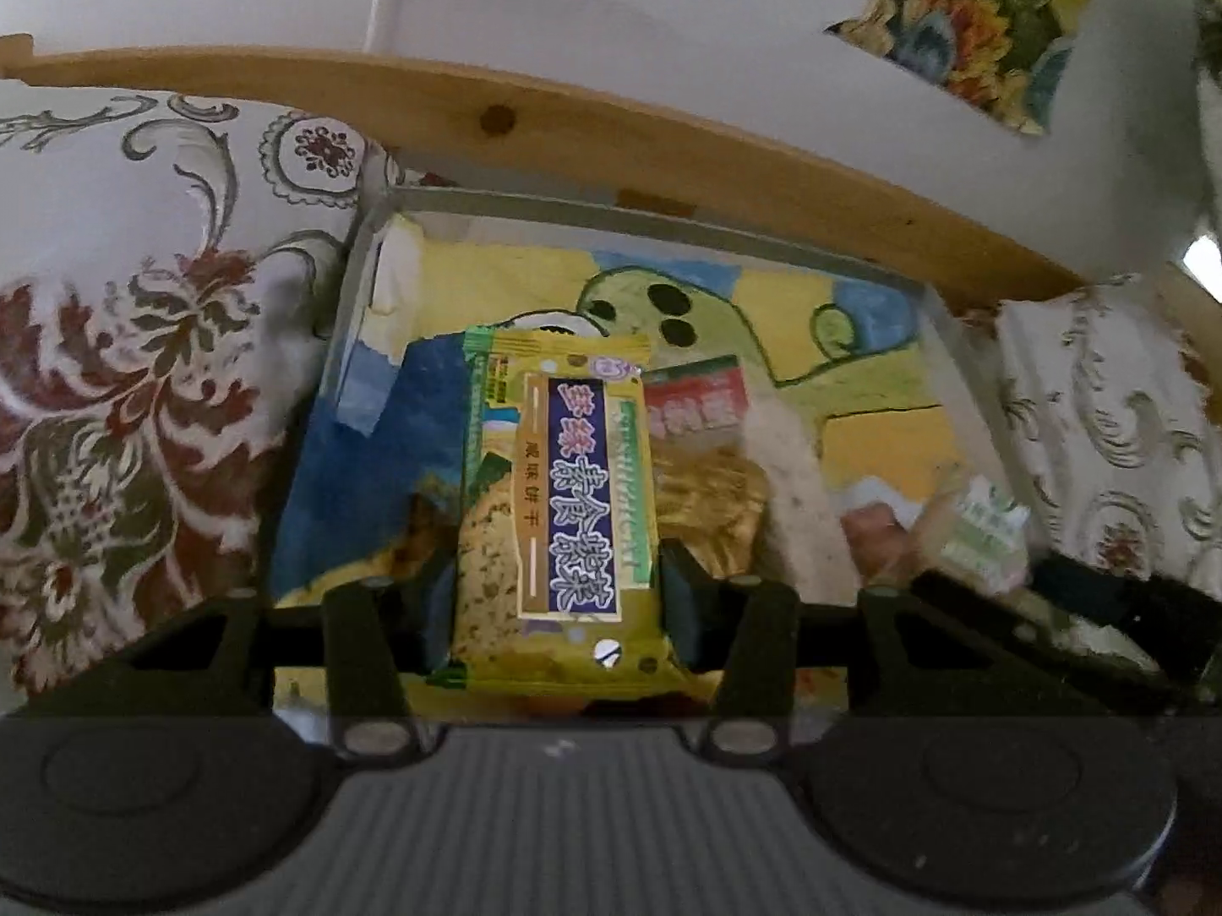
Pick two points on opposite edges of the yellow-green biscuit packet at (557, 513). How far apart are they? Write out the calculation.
Actual span ~ 4.2 cm
Edge pixels: (464, 511), (654, 517)
Span in pixels = sqrt((654 - 464)**2 + (517 - 511)**2) = 190 px
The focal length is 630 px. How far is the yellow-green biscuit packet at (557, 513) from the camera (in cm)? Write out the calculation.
Distance from the camera = focal length * actual span / span in pixels = 630 * 4.2 / 190 = 13.9 cm
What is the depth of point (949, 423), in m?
0.319
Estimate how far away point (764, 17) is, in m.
0.342
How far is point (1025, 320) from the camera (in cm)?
32.6
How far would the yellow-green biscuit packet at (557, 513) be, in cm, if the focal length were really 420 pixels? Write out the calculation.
Distance from the camera = focal length * actual span / span in pixels = 420 * 4.2 / 190 = 9.3 cm
